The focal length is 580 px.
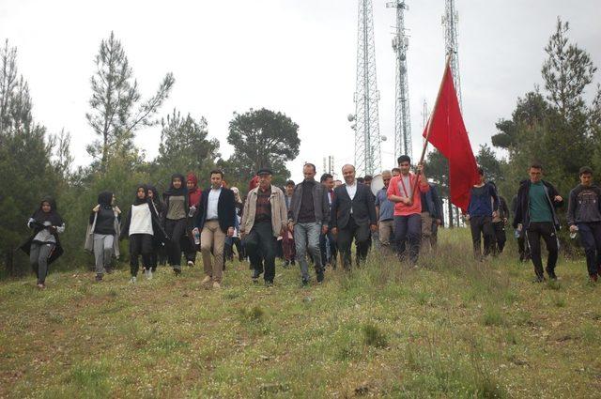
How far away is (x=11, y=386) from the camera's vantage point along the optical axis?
19.0ft

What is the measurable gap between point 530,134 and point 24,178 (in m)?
17.5

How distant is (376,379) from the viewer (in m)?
4.86

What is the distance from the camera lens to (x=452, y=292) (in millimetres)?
8578

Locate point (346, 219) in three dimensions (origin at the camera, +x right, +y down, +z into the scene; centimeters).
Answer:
(82, 35, 1039)

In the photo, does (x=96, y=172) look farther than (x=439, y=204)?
Yes

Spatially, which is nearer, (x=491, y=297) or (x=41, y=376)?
(x=41, y=376)

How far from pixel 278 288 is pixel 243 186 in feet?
87.0

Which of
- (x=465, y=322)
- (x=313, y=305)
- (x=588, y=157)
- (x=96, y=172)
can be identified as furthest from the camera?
(x=96, y=172)

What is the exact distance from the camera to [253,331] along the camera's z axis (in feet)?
23.2

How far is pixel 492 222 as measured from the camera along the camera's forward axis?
480 inches

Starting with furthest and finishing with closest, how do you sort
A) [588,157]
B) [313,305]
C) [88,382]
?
[588,157] > [313,305] > [88,382]

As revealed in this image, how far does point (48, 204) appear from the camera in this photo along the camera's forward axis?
1191 cm

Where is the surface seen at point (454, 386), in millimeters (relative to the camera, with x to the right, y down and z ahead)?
(1224, 1490, 4613)

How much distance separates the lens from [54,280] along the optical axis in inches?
542

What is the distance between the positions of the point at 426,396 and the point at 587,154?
1233cm

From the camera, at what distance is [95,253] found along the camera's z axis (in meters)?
12.8

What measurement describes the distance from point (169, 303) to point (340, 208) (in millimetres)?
3431

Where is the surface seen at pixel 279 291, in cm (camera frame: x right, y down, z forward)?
(-35, 154, 969)

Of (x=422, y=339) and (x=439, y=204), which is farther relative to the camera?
(x=439, y=204)

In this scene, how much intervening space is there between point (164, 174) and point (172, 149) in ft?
21.4

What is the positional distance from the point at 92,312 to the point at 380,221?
617 centimetres

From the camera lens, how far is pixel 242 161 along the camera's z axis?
47.6 metres
